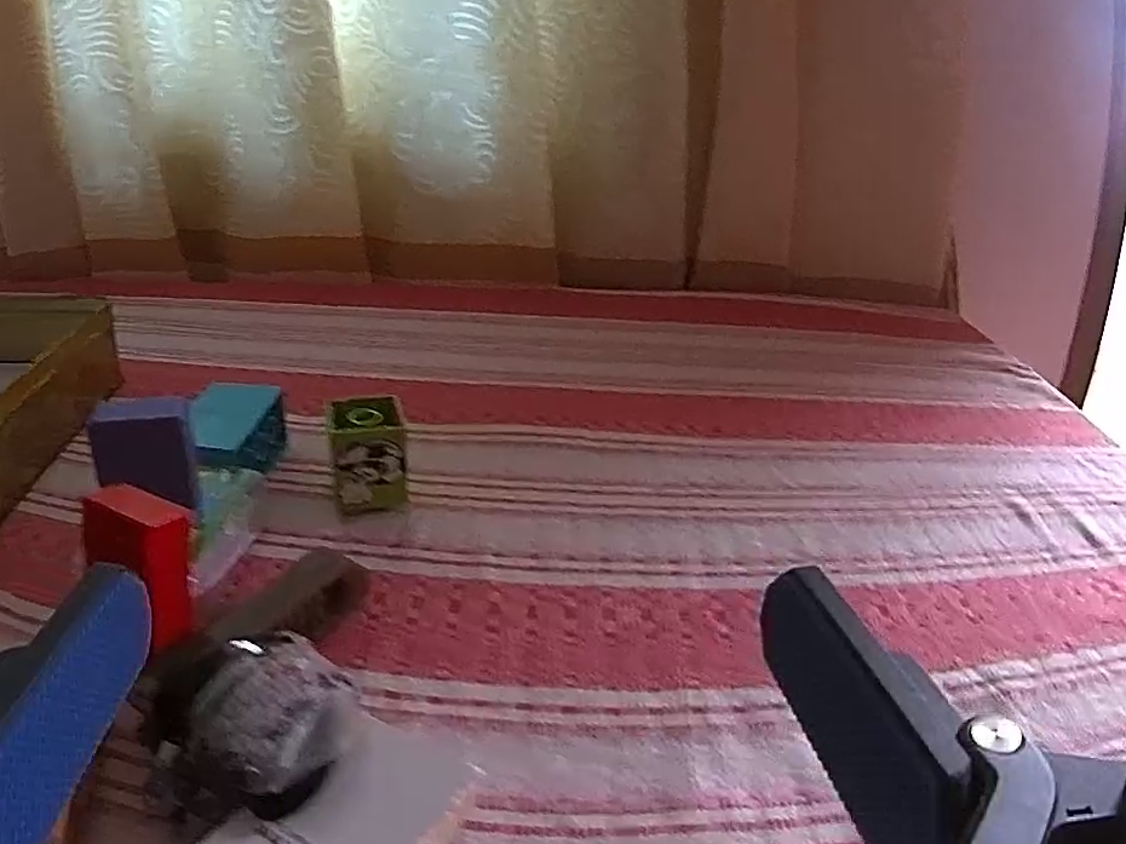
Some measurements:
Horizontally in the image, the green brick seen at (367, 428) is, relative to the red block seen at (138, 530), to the right.
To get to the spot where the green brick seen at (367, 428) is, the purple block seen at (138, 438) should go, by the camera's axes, 0.080 m to the right, 0.001 m up and 0.050 m forward.
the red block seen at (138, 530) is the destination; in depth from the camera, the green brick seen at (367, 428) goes closer
